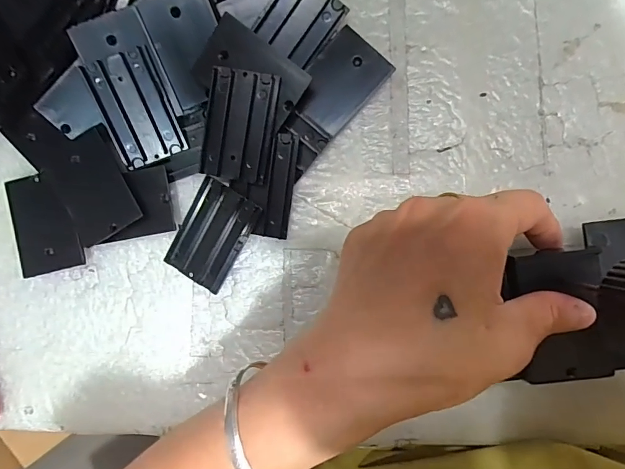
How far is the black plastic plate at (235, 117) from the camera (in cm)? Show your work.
Edge pixels: (245, 70), (230, 181)
Real span ~ 5.8 cm
Span in the image = sqrt((245 - 230)**2 + (181 - 70)**2) = 112 px
Focal length ~ 400 px
Distance = focal length * real span / span in the image = 400 * 5.8 / 112 = 20.7 cm
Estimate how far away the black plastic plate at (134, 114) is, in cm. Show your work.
Edge pixels: (81, 51), (137, 167)
Real span ~ 6.8 cm
Span in the image = sqrt((137 - 81)**2 + (167 - 51)**2) = 129 px
Distance = focal length * real span / span in the image = 400 * 6.8 / 129 = 21.1 cm
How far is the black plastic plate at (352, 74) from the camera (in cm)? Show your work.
Edge pixels: (370, 45), (305, 118)
Real span ~ 5.2 cm
Span in the image = sqrt((370 - 305)**2 + (118 - 45)**2) = 98 px
Distance = focal length * real span / span in the image = 400 * 5.2 / 98 = 21.2 cm
